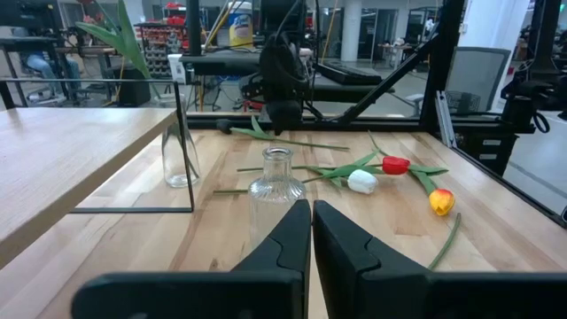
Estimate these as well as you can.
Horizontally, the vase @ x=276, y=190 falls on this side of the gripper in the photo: left
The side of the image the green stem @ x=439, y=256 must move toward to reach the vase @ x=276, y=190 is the left.
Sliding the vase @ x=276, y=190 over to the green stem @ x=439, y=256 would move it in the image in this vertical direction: down.
